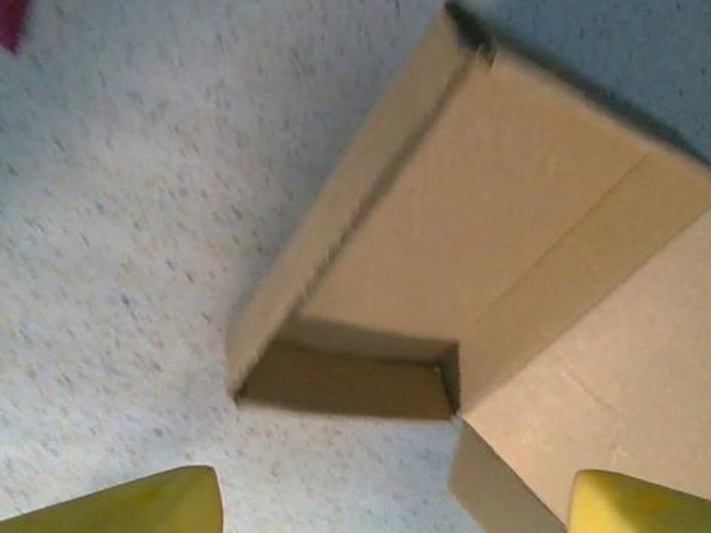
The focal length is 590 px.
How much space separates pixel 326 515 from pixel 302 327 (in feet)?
0.463

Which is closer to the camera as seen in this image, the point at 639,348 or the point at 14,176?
the point at 14,176

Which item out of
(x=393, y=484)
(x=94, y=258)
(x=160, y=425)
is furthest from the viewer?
(x=393, y=484)

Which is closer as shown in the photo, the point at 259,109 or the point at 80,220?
the point at 80,220

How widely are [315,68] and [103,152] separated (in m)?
0.107

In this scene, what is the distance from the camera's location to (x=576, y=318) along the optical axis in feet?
0.960

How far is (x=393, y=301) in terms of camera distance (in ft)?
1.040

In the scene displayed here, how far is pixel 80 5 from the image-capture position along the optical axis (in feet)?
0.797

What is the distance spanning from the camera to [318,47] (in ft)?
0.954

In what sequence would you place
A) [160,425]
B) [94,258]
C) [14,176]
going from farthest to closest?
[160,425] → [94,258] → [14,176]

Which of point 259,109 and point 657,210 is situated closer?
point 657,210

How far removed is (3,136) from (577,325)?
272mm

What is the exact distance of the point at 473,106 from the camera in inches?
9.20

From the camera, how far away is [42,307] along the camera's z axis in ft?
0.874

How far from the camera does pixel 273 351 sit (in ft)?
1.029

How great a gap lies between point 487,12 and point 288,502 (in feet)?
1.020

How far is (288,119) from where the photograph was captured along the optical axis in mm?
294

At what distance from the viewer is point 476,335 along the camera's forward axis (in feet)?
1.141

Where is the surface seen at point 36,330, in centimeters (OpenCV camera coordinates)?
(-14.2, 2.9, 26.8)

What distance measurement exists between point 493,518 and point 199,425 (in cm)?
17.9

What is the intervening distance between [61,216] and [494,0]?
251 millimetres

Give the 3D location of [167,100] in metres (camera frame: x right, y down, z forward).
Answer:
(-0.083, -0.074, 0.267)

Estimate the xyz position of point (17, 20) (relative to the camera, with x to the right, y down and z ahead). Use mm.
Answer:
(-126, -92, 226)
